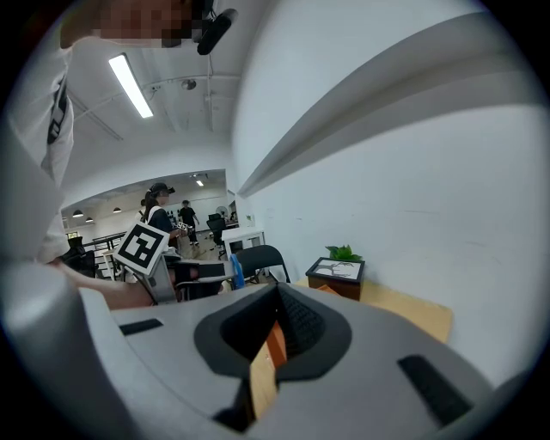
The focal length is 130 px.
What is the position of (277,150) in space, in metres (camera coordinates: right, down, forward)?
(0.003, -0.494, 0.867)

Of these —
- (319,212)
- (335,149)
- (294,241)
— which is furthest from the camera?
(294,241)

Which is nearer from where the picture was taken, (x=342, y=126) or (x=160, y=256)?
(x=160, y=256)

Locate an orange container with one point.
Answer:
[275, 344]

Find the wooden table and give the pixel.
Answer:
[420,315]

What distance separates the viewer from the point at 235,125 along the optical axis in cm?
202.8

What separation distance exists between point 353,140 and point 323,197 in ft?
1.078

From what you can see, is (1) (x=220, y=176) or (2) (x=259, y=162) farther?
(1) (x=220, y=176)

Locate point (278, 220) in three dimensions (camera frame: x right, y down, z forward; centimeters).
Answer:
(2.2, 0.9, 135.1)

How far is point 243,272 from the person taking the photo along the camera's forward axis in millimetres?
981

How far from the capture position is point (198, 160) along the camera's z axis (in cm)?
266.6

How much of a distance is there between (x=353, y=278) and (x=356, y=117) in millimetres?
633

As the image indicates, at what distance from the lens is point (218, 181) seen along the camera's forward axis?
4802 millimetres

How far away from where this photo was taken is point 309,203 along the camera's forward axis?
82.4cm

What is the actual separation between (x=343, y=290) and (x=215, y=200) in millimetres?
5224

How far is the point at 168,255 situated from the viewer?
0.145 meters

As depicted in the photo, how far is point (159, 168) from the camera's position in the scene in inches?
91.31

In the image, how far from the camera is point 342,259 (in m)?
0.530

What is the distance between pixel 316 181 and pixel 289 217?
1.528ft
